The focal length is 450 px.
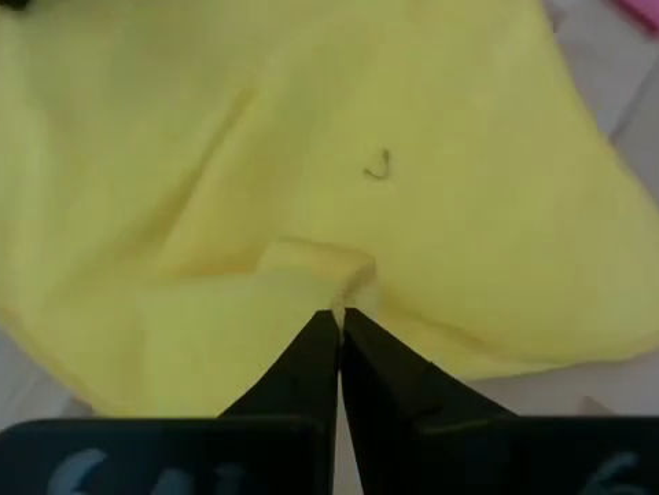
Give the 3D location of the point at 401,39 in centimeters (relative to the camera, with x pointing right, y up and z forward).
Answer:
(3.3, 9.7, 21.0)

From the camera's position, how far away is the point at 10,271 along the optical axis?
0.633 ft

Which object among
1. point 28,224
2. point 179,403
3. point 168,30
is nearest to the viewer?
point 179,403

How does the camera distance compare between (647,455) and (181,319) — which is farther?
(181,319)

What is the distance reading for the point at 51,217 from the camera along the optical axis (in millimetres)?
198

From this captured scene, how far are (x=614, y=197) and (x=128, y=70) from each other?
23.0 cm

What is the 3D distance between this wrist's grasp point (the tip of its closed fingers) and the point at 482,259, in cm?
9.7

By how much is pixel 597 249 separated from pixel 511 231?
0.113ft

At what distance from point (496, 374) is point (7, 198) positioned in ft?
0.761

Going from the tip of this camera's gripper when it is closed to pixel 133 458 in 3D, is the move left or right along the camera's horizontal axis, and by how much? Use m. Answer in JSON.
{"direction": "left", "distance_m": 0.017}

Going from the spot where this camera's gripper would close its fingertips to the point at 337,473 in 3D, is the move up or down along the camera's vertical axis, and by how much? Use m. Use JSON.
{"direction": "down", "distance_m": 0.069}

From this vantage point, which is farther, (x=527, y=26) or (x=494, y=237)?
(x=527, y=26)

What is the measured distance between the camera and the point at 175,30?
0.720ft

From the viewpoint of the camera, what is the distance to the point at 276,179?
0.656 ft

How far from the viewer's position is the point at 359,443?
0.281ft

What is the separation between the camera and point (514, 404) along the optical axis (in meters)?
0.178

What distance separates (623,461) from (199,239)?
0.583 feet

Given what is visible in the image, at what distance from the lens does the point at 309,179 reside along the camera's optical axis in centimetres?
20.0

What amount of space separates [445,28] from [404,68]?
0.028m

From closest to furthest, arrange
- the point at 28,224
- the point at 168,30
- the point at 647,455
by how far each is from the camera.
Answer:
the point at 647,455 < the point at 28,224 < the point at 168,30

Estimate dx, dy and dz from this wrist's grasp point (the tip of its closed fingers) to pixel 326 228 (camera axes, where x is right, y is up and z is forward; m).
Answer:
(-0.003, 0.028, 0.083)

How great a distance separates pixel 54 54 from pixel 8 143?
0.052 m

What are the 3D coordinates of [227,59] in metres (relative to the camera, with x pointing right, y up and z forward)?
(-0.051, 0.092, 0.215)

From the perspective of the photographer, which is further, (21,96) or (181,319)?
(21,96)

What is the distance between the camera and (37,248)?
195 millimetres

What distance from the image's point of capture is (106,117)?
0.211 m

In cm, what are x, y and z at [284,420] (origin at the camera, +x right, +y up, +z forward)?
(-0.4, -1.4, 3.5)
